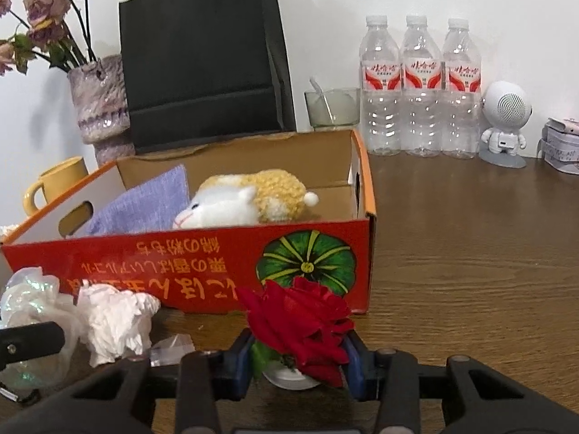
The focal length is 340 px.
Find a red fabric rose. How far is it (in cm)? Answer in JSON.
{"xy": [301, 321], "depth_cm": 11.9}
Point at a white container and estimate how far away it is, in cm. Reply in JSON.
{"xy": [574, 154], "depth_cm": 38.4}
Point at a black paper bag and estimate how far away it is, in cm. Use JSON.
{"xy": [203, 50], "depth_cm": 40.1}
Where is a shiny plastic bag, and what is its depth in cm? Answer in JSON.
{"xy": [33, 298], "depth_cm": 15.7}
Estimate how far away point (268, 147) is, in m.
0.382
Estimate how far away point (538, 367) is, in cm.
15.5
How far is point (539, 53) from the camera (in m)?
0.380
